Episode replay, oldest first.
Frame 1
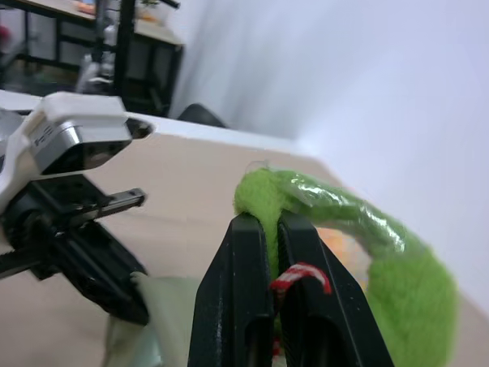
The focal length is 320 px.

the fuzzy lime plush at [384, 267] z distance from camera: 102 millimetres.
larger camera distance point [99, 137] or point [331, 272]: Point [99, 137].
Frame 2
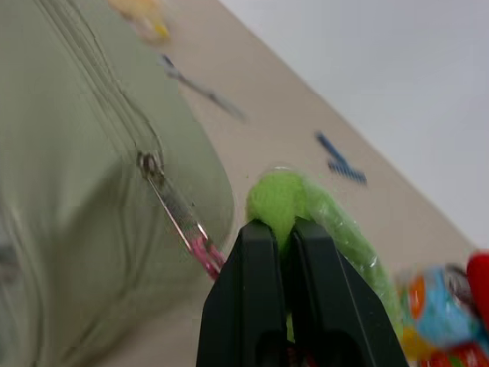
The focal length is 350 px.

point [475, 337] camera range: 251 millimetres.
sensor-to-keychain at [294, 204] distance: 94 millimetres.
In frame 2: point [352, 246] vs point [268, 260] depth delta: 36 millimetres.
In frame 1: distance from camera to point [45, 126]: 155 millimetres.
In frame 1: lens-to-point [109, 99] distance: 181 millimetres.
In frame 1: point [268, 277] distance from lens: 65 millimetres.
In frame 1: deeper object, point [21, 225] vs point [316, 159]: Point [316, 159].
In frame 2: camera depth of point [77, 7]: 132 millimetres.
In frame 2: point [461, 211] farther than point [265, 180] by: 432 millimetres.
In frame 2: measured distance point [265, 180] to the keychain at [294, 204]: 10 millimetres.
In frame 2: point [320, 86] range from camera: 586 millimetres.
